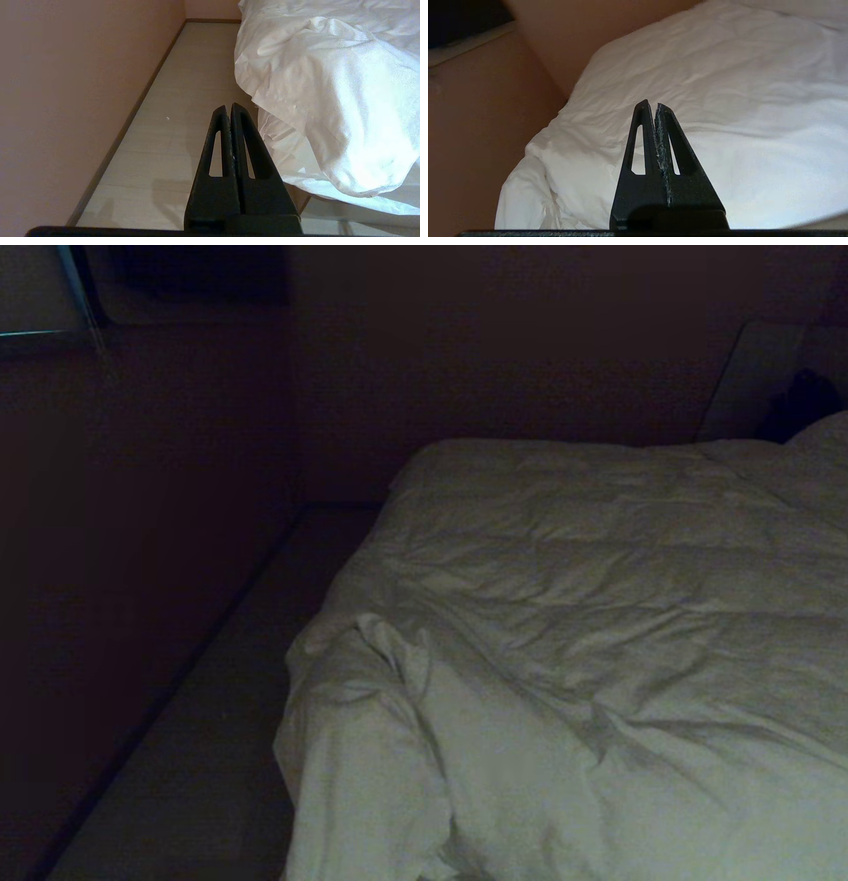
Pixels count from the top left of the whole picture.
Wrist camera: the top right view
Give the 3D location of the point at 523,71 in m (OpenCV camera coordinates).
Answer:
(-1.156, -0.482, 2.102)

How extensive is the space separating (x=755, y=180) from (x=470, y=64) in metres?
1.932

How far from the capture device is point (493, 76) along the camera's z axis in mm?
1719

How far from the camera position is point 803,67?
25.76 inches

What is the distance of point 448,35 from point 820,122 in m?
2.060

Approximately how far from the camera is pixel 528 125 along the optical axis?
6.260 ft

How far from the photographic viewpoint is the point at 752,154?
21.37 inches

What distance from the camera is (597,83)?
1.222 metres

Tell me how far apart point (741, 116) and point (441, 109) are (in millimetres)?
1616

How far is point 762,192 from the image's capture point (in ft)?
1.767

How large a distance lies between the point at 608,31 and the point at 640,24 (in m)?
0.374

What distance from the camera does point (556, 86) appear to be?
2610 mm

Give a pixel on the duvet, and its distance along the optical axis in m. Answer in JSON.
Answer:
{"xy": [723, 98], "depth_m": 0.678}

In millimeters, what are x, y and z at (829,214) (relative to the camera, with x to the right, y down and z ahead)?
(449, 223, 496)

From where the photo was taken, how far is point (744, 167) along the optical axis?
1.786 feet

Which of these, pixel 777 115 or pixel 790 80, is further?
pixel 790 80

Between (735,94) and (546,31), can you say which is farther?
(546,31)

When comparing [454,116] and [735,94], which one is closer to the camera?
[735,94]
